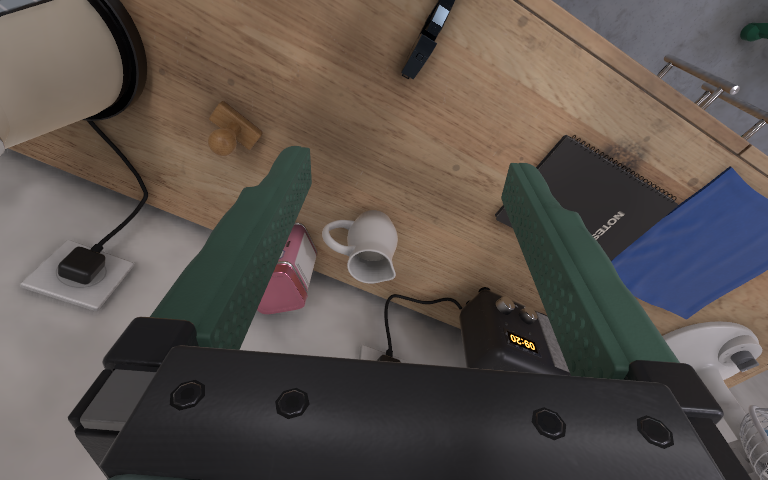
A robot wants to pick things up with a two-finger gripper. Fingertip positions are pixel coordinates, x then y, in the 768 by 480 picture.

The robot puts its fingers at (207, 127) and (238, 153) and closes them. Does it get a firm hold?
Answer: Yes

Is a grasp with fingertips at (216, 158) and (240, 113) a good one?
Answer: Yes

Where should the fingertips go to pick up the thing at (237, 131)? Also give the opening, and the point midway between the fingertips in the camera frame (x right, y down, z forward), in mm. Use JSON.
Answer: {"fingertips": [[206, 117], [247, 153]], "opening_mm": 61, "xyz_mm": [-192, -128, 485]}

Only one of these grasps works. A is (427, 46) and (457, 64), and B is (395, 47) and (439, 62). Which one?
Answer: B

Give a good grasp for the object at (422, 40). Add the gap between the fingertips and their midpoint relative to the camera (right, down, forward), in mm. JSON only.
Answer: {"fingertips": [[402, 45], [432, 63]], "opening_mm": 41, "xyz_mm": [39, -214, 458]}

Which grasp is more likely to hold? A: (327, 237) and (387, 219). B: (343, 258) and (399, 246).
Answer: B

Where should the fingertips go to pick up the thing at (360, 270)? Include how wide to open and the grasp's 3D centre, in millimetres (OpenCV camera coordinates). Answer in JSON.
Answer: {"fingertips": [[342, 259], [400, 243]], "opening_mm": 89, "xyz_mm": [-19, 17, 561]}

